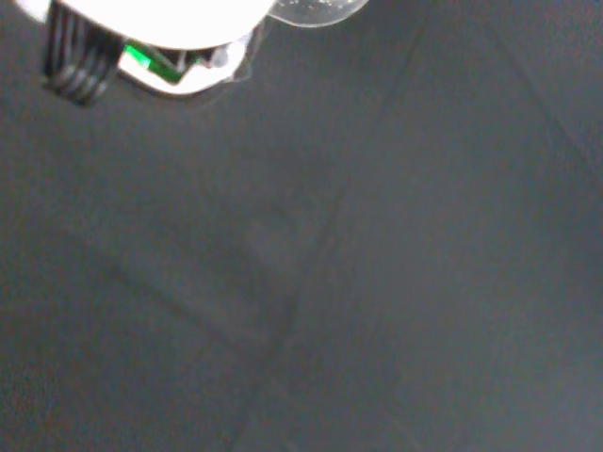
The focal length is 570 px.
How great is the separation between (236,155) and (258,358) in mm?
130

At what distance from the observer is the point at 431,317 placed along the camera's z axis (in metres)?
0.47

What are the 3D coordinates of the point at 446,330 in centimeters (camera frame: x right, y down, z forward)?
(11.9, 8.7, 48.6)

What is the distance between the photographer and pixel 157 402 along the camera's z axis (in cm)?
31.9

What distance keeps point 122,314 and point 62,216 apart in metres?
0.06

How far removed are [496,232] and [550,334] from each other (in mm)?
131

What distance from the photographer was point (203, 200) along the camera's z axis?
352 mm

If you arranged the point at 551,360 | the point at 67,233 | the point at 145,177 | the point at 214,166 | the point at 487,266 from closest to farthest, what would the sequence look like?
the point at 67,233, the point at 145,177, the point at 214,166, the point at 487,266, the point at 551,360

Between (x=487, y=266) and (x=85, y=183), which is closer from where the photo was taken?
(x=85, y=183)

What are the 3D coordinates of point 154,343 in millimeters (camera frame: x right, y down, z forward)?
(-84, 65, 322)

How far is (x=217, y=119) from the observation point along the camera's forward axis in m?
0.36

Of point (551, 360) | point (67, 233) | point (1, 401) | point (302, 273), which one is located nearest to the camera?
point (1, 401)

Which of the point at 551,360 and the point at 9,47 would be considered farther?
the point at 551,360

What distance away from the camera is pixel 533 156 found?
2.003 feet

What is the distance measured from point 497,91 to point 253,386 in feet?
1.29

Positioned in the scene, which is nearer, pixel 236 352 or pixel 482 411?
pixel 236 352

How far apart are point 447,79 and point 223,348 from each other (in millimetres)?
328

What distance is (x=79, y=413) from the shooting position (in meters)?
0.29

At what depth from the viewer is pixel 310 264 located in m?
0.40

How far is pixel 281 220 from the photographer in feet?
1.27

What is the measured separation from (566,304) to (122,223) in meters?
0.49

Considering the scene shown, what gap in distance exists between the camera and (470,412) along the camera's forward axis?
1.617ft

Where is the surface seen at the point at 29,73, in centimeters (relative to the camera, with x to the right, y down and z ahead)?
(-14.0, -7.8, 29.6)
